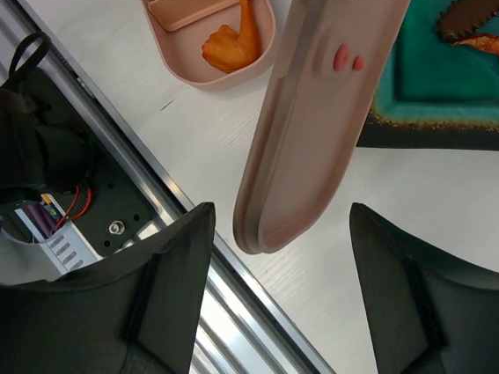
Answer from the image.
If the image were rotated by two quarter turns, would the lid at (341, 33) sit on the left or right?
Left
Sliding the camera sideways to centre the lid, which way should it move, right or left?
Right
